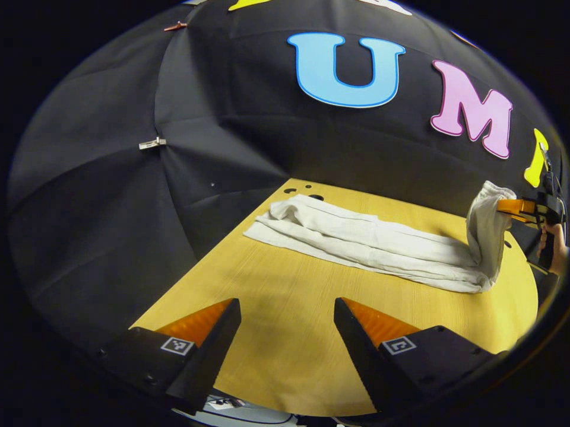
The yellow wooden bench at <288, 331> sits 25 centimeters from the camera.
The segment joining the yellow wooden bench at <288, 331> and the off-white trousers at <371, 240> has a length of 29 centimeters.
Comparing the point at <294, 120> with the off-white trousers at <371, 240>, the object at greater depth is the point at <294, 120>.
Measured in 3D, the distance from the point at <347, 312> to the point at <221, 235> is 74 centimeters.
